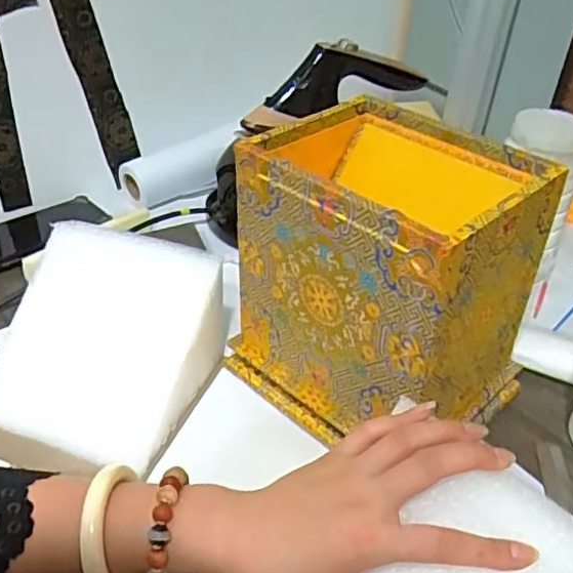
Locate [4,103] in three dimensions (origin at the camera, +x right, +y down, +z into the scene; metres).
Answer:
(-0.319, -0.208, 0.721)

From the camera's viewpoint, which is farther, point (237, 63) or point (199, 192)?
point (237, 63)

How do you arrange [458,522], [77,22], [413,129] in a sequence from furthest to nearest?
[77,22] > [413,129] > [458,522]

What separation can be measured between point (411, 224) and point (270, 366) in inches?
8.70

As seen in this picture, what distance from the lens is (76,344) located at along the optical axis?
539 mm

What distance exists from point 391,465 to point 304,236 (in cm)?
16.1

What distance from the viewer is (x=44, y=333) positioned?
0.548 meters

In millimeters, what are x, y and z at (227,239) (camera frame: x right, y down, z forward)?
(-70, -56, 748)

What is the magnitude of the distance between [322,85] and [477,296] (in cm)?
38.8

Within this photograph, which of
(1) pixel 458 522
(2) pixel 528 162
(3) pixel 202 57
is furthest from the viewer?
(3) pixel 202 57

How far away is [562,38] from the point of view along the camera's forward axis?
34.14 inches

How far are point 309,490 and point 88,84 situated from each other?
23.16 inches

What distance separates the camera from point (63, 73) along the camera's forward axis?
0.715 meters

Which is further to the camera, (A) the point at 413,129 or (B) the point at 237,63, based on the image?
(B) the point at 237,63

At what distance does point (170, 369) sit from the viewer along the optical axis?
511 mm

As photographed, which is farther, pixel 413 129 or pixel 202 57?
pixel 202 57

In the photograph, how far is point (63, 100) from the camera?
2.412 feet

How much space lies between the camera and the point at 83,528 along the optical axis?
1.201 ft

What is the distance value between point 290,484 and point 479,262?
178 mm

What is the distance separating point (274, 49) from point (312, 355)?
664 mm

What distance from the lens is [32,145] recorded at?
2.477ft

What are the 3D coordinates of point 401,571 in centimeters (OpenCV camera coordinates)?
(6.6, 16.4, 36.3)

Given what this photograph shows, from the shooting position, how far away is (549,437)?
52.8 cm
